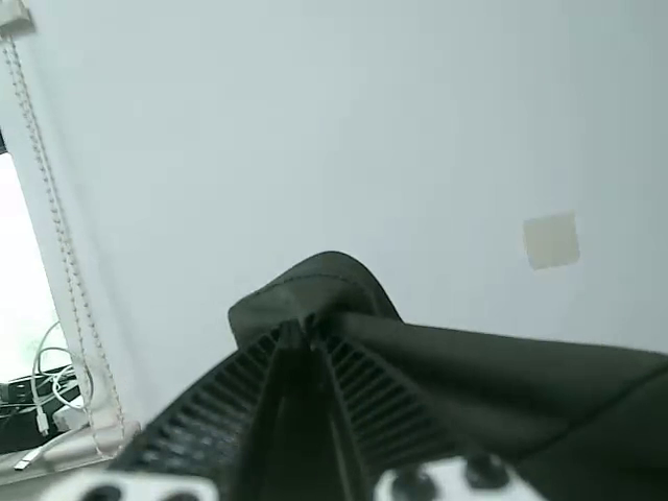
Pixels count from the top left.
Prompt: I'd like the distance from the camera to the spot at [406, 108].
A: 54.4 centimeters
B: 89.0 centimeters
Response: A

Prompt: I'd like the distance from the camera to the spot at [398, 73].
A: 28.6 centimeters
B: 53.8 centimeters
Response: B

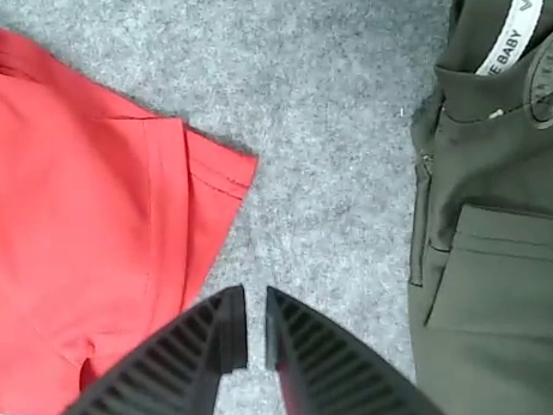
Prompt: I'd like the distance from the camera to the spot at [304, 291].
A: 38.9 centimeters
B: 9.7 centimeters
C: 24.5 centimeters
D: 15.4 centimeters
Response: C

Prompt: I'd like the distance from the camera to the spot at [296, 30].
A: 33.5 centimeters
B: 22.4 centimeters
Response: B

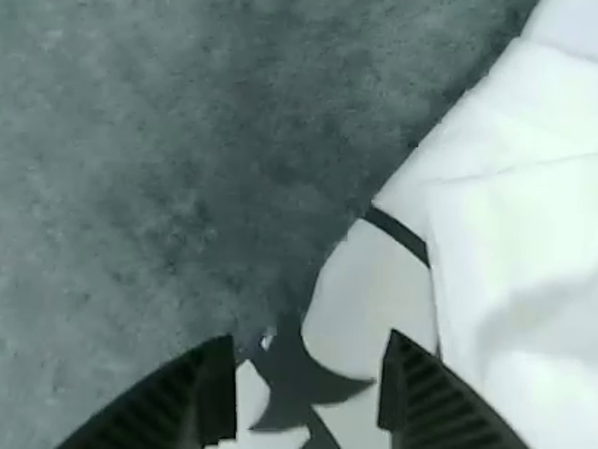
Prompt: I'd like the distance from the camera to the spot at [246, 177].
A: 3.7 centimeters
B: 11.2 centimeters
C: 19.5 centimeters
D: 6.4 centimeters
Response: C

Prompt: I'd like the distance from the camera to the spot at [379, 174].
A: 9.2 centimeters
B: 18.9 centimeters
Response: B

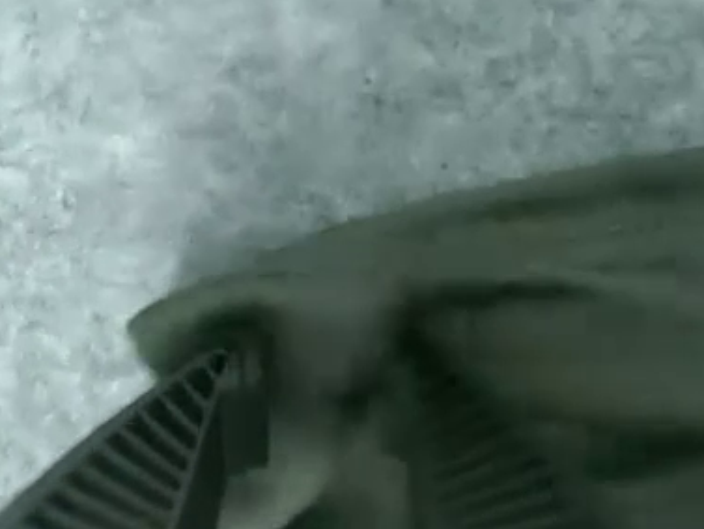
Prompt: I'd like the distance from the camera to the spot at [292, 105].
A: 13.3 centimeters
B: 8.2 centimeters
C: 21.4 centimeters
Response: A

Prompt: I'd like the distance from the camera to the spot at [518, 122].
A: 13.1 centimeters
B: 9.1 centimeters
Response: A

